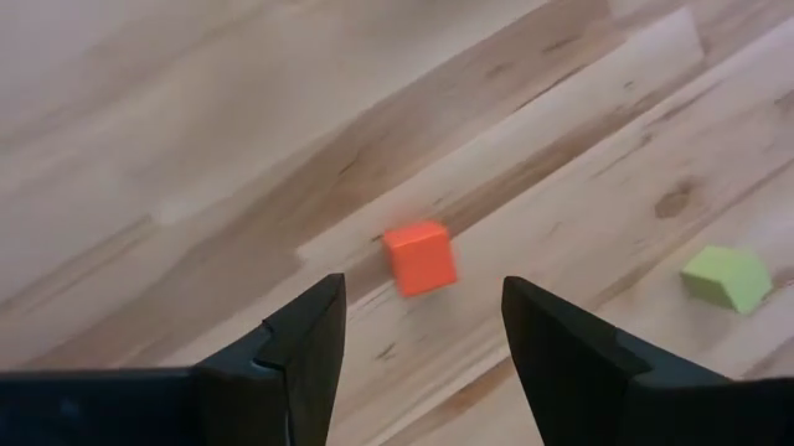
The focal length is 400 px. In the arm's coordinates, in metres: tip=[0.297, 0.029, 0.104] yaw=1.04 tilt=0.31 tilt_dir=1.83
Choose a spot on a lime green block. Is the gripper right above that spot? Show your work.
Lime green block: at (728, 275)
Where the gripper would land: (373, 235)
Error right in the image: about 0.224 m
Error up in the image: about -0.031 m
Image right, in the arm's axes = (cos(yaw), sin(yaw)) = (cos(1.04), sin(1.04)) = (0.506, 0.862)
Image up, in the arm's axes = (-sin(yaw), cos(yaw)) = (-0.862, 0.506)
Move = error right * image right + error up * image up = 0.224 * (0.506, 0.862) + (-0.031) * (-0.862, 0.506) = (0.140, 0.177) m
New position = tip + move = (0.297, 0.029) + (0.140, 0.177) = (0.437, 0.206) m
Distance to move = sqrt(0.140^2 + 0.177^2) = 0.226 m
Lined up (within 0.02 m)? 0.226 >= 0.02, so no
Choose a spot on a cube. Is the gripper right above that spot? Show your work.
Cube: at (418, 255)
Where the gripper would land: (373, 235)
Error right in the image: about 0.018 m
Error up in the image: about -0.008 m
Image right, in the arm's axes = (cos(yaw), sin(yaw)) = (cos(1.04), sin(1.04)) = (0.506, 0.862)
Image up, in the arm's axes = (-sin(yaw), cos(yaw)) = (-0.862, 0.506)
Move = error right * image right + error up * image up = 0.018 * (0.506, 0.862) + (-0.008) * (-0.862, 0.506) = (0.016, 0.011) m
New position = tip + move = (0.297, 0.029) + (0.016, 0.011) = (0.313, 0.040) m
Distance to move = sqrt(0.016^2 + 0.011^2) = 0.019 m
Lined up (within 0.02 m)? 0.019 < 0.02, so yes
